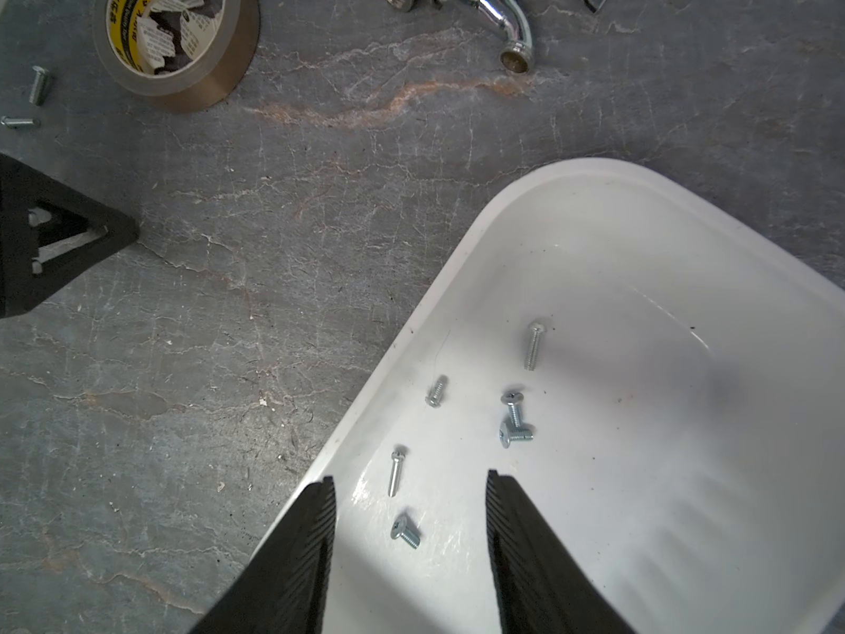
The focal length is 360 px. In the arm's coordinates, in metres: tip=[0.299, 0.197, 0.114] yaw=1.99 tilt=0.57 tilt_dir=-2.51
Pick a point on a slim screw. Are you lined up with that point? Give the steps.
Slim screw: at (398, 456)
Spot straight below the gripper: (436, 423)
Offset right in the image ~ -0.020 m
Offset up in the image ~ -0.016 m
Image right, in the arm's axes = (cos(yaw), sin(yaw)) = (cos(1.99), sin(1.99)) = (-0.407, 0.913)
Image up, in the arm's axes = (-sin(yaw), cos(yaw)) = (-0.913, -0.407)
Move = offset right * image right + offset up * image up = -0.020 * (-0.407, 0.913) + (-0.016) * (-0.913, -0.407) = (0.023, -0.012) m
New position = tip + move = (0.299, 0.197) + (0.023, -0.012) = (0.322, 0.185) m
Distance to move = sqrt(0.023**2 + (-0.012)**2) = 0.026 m
Lined up (within 0.02 m)? 0.026 >= 0.02, so no
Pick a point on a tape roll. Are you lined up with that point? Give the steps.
Tape roll: at (218, 38)
Spot straight below the gripper: (436, 423)
Offset right in the image ~ -0.126 m
Offset up in the image ~ 0.205 m
Image right, in the arm's axes = (cos(yaw), sin(yaw)) = (cos(1.99), sin(1.99)) = (-0.407, 0.913)
Image up, in the arm's axes = (-sin(yaw), cos(yaw)) = (-0.913, -0.407)
Move = offset right * image right + offset up * image up = -0.126 * (-0.407, 0.913) + 0.205 * (-0.913, -0.407) = (-0.136, -0.198) m
New position = tip + move = (0.299, 0.197) + (-0.136, -0.198) = (0.163, -0.001) m
Distance to move = sqrt((-0.136)**2 + (-0.198)**2) = 0.240 m
Lined up (within 0.02 m)? 0.240 >= 0.02, so no
